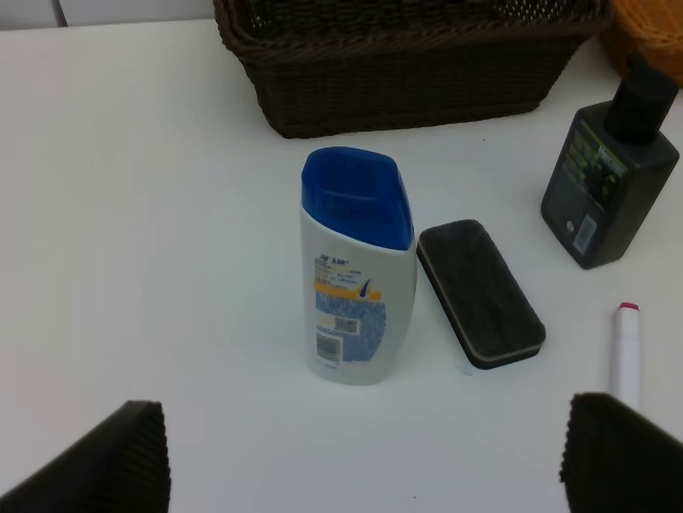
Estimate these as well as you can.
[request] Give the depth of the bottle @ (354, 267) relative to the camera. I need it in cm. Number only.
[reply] 30.4
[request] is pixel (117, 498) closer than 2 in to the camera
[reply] no
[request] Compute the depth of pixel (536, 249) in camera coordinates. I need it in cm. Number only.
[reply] 47.1
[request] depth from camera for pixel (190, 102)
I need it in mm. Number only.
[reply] 557
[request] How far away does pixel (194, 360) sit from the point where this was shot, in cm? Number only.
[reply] 40.9
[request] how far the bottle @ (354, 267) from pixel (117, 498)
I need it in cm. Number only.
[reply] 21.6
